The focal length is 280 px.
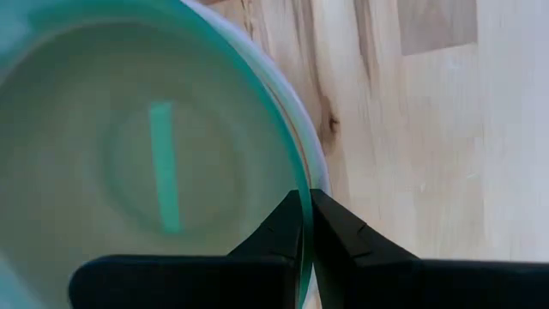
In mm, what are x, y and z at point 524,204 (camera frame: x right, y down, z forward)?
(170, 32, 188)

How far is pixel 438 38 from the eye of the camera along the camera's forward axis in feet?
0.577

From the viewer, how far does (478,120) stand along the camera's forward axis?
0.597 feet

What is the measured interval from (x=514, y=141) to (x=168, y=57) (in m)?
0.216

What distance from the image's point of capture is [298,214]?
0.082 metres

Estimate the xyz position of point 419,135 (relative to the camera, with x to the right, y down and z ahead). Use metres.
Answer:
(0.098, -0.015, 0.190)

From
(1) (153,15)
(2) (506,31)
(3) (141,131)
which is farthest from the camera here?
(2) (506,31)

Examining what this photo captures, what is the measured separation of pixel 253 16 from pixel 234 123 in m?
0.098

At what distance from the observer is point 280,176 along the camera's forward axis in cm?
13.3

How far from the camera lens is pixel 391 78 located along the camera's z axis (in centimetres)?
18.5

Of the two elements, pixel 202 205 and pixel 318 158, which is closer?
pixel 202 205

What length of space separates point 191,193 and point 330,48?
0.130 meters

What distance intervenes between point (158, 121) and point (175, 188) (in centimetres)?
3.7

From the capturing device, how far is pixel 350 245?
63mm

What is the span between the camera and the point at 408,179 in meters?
0.197

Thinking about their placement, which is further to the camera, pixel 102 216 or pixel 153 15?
pixel 102 216

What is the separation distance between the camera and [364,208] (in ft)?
0.676

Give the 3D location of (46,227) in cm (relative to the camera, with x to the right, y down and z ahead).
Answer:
(-12.2, 3.7, 14.5)

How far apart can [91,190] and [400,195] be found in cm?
19.8

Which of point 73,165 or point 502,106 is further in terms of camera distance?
point 502,106

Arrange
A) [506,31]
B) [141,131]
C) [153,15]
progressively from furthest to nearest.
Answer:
[506,31] → [141,131] → [153,15]

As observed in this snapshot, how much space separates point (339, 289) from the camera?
0.215ft

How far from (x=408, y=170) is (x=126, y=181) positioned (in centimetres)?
18.1
